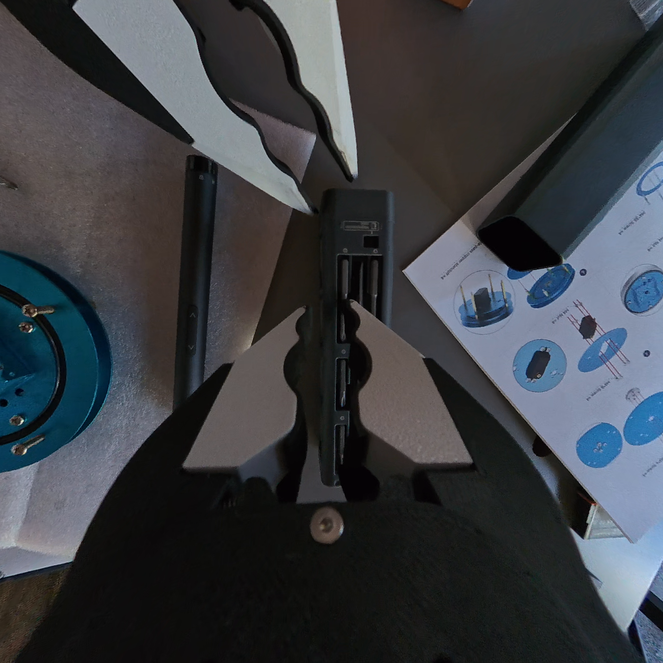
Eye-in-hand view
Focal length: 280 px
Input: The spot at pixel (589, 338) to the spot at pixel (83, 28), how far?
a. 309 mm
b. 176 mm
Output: a.
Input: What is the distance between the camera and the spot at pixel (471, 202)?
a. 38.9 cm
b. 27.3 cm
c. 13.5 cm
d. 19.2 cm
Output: d.
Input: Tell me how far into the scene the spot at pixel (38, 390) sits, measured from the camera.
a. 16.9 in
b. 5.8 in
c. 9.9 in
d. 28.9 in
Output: b.
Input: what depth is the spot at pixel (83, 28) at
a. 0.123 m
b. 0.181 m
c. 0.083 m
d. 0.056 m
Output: c.
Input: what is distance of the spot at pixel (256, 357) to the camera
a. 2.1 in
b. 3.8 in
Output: b.
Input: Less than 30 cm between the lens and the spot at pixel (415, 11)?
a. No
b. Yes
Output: b.
